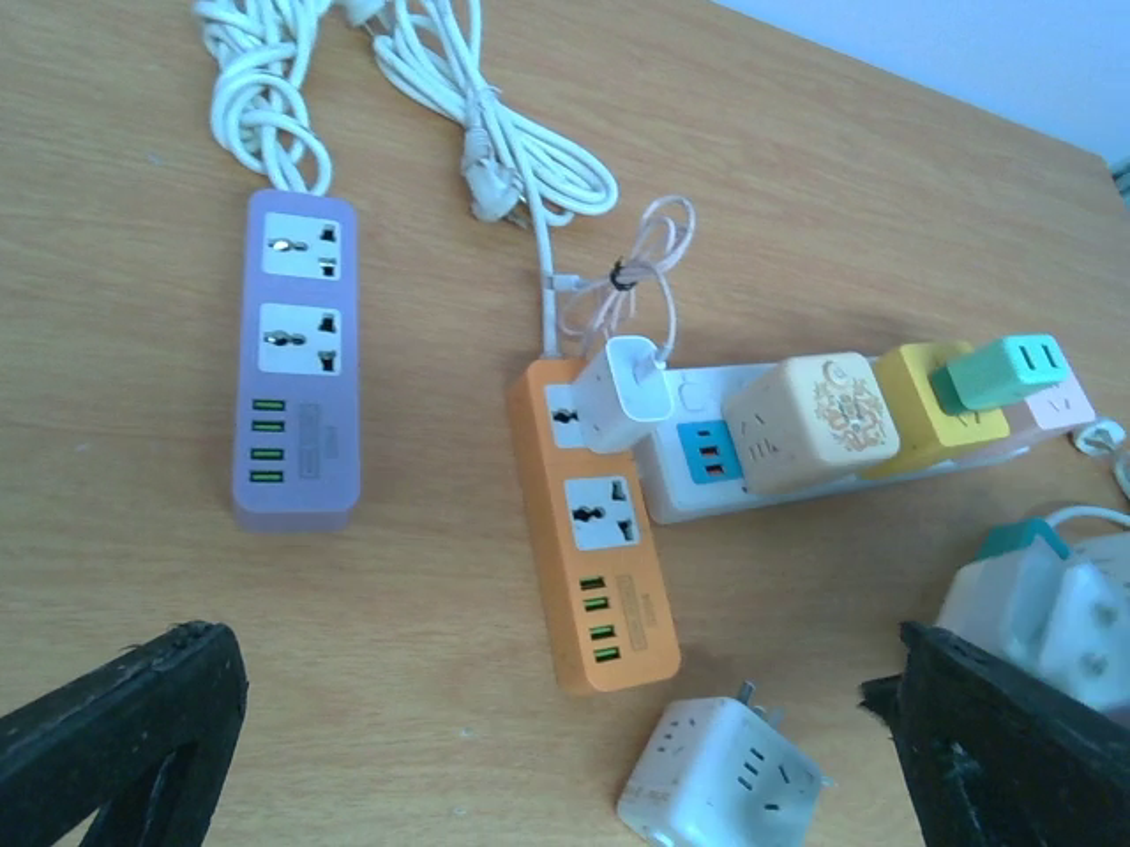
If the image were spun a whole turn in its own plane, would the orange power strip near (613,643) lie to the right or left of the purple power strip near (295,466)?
right
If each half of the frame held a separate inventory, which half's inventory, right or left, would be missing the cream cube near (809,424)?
left
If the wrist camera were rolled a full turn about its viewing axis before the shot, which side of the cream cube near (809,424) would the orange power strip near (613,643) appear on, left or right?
left
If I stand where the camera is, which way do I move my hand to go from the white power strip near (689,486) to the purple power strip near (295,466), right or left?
left
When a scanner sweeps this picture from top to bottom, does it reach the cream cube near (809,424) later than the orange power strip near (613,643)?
no
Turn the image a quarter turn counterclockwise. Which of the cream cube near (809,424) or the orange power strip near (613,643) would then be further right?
the orange power strip
